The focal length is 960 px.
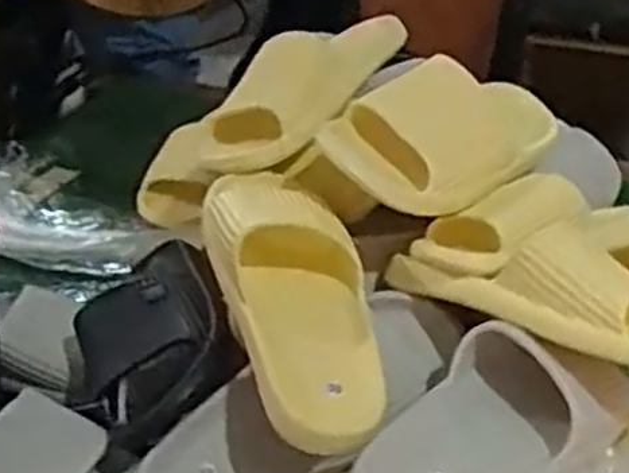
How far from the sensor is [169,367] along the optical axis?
2.222 ft

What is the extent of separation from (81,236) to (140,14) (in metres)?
0.422

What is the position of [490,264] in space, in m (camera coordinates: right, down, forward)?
(0.121, 0.020, 0.664)

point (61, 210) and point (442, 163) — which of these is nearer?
point (442, 163)

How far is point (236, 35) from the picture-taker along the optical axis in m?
1.263

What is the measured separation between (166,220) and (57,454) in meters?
0.362

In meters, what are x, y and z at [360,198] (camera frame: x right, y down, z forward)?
(0.036, -0.030, 0.757)

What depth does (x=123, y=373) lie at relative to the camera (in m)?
0.679

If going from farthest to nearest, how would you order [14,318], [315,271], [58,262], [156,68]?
[156,68]
[58,262]
[14,318]
[315,271]

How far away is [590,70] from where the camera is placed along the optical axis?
72.40 inches

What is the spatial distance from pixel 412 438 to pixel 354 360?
0.061 m

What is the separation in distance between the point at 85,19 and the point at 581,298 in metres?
0.861

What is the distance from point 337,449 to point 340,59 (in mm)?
334

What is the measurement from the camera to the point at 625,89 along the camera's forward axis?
1935 mm

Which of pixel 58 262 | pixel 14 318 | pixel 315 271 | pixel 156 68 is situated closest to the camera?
pixel 315 271

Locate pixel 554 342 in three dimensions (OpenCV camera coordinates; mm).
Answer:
(153, 68, 615)

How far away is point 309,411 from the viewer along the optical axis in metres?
0.606

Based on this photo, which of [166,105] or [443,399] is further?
[166,105]

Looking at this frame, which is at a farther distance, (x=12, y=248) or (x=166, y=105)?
(x=166, y=105)

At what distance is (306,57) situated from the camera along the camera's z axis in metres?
0.748

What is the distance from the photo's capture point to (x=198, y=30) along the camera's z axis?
1.260 m

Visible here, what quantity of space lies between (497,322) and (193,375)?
0.215 m

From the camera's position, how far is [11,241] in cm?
94.0
